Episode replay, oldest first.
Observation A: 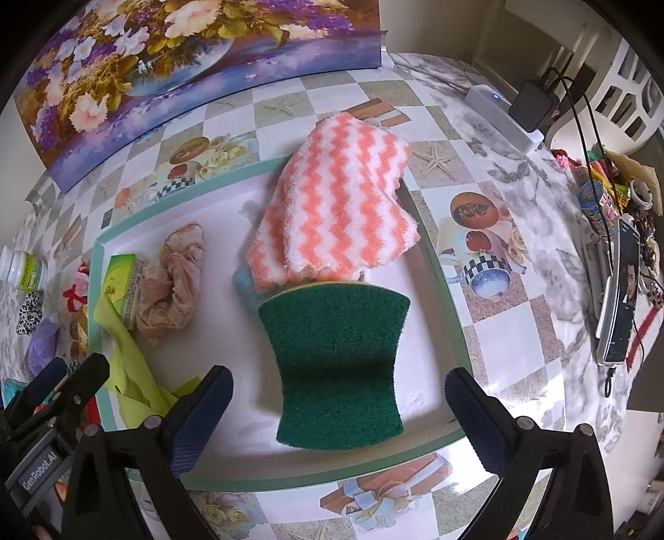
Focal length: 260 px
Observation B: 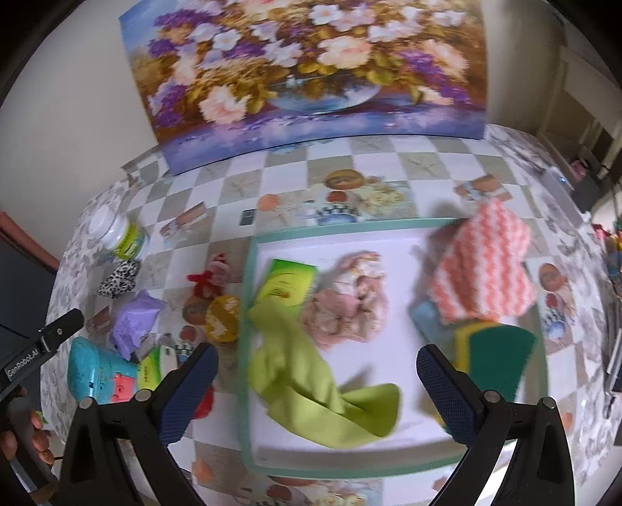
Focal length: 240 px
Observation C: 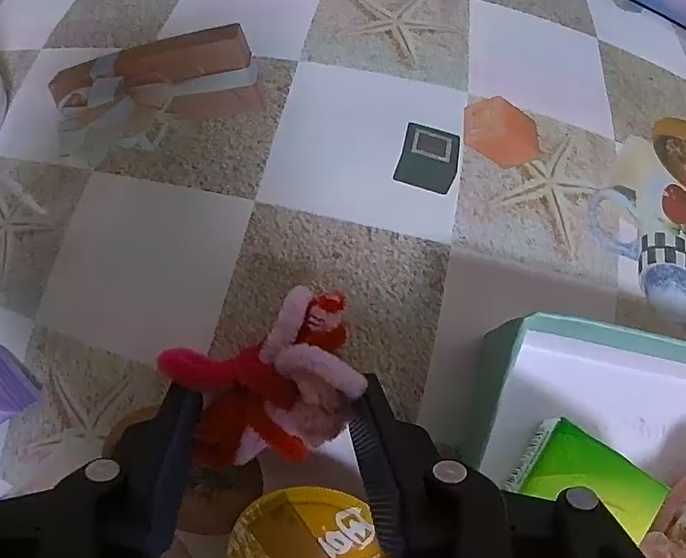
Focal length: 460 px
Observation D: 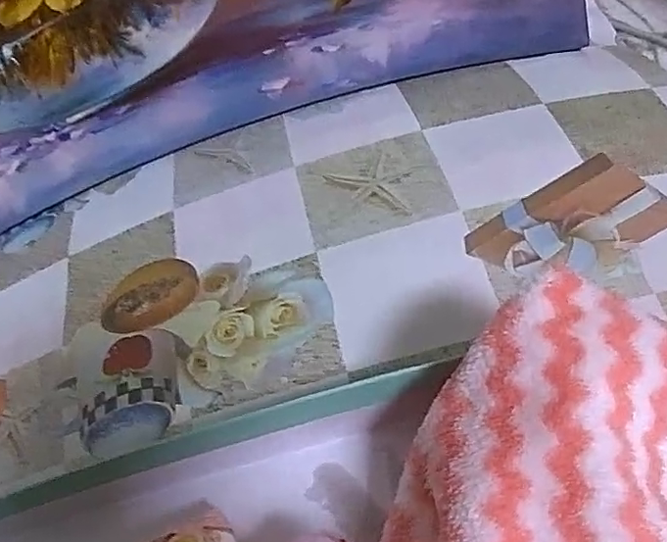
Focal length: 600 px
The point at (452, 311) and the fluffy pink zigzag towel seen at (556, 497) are 4.4 inches apart.
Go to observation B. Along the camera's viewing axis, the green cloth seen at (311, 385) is 7.0 inches out.
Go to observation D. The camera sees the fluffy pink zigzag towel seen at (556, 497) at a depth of 5.3 inches.
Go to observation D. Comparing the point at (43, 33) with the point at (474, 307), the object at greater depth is the point at (43, 33).
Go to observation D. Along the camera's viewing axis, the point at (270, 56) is 12.6 inches out.
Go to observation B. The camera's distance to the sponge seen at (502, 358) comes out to 5.2 inches.
